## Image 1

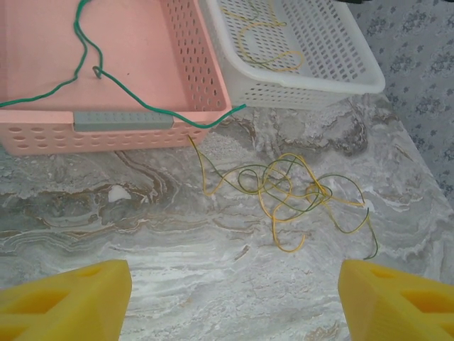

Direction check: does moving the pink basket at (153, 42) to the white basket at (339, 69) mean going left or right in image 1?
right
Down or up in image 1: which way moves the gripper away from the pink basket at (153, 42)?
down
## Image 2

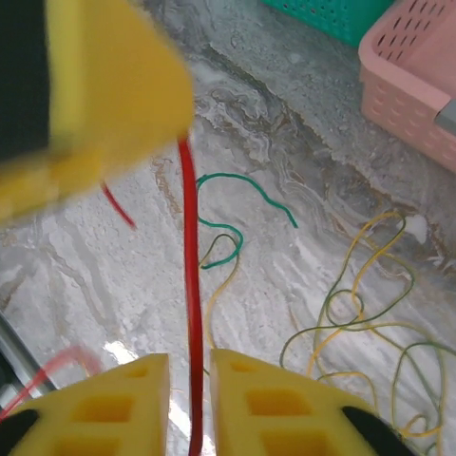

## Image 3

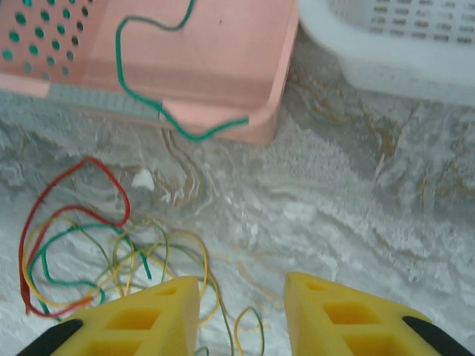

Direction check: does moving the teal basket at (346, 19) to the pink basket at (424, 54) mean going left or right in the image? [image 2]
right
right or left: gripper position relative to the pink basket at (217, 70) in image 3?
right
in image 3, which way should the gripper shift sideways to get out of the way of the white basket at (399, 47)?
left
